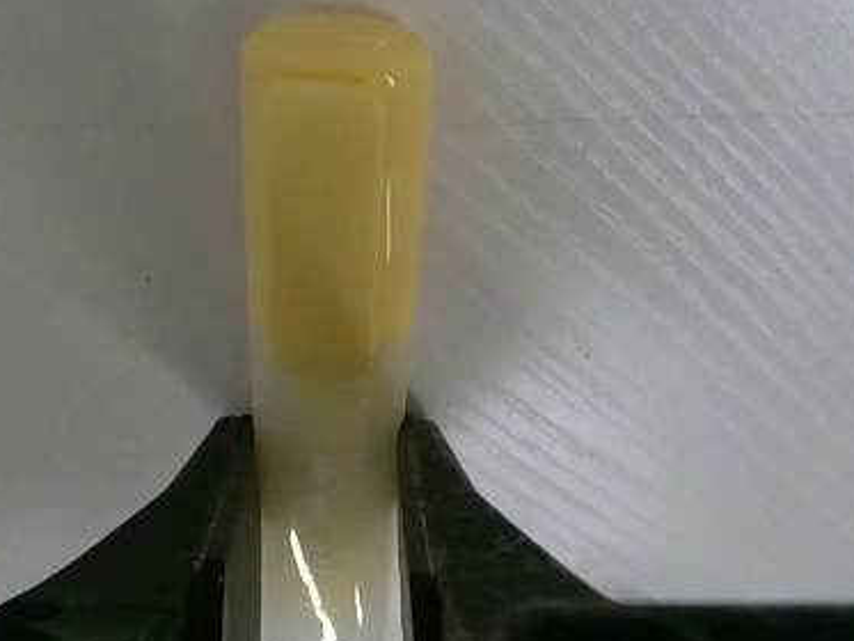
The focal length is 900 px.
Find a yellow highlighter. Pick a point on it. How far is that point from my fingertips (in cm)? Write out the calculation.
Where the fingertips would meet: at (344, 436), depth ≈ 14.9 cm
Yellow highlighter: at (335, 85), depth ≈ 10.7 cm
Forward = object depth - fingertip depth = 10.7 - 14.9 = -4.2 cm
Right of the fingertips ≈ 0.1 cm
Down from the fingertips ≈ -4.6 cm
Distance = √(forward² + right² + down²) = √((-4.2)² + 0.1² + (-4.6)²) = 6.2 cm
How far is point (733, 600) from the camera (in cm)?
16.2
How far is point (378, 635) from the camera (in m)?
0.163
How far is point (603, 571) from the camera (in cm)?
16.0
